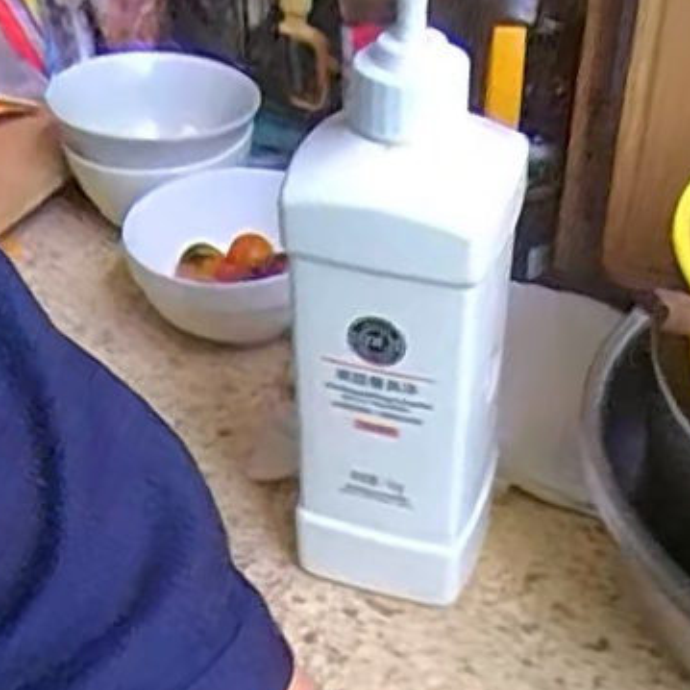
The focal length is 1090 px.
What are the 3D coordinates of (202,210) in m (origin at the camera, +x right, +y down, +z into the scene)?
(-0.087, -0.082, 0.677)

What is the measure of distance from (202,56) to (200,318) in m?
0.21

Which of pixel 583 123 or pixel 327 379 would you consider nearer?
pixel 327 379

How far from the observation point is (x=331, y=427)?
449 mm

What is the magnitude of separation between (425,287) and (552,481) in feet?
0.64

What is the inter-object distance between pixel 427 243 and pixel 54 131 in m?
0.40

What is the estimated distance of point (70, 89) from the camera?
0.76m

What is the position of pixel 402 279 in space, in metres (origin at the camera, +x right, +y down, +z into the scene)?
(0.020, -0.023, 0.389)

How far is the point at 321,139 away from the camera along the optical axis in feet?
1.30

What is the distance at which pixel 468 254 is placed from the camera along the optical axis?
0.38 m

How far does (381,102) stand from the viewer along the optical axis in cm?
37.7

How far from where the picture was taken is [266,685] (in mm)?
266

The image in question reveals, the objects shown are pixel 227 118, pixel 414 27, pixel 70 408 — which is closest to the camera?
pixel 70 408

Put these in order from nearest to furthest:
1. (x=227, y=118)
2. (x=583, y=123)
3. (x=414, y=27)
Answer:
1. (x=414, y=27)
2. (x=583, y=123)
3. (x=227, y=118)

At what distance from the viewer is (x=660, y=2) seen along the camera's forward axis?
0.57 m

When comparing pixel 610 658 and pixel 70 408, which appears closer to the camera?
pixel 70 408

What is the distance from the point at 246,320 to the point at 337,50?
0.20 m

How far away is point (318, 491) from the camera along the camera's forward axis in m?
0.48

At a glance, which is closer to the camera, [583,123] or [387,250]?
[387,250]

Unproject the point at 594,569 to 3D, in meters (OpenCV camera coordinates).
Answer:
(0.119, 0.107, 0.516)

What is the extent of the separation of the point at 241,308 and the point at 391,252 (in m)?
0.24

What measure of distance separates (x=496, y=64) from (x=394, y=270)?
0.25 m

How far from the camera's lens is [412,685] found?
1.528 ft
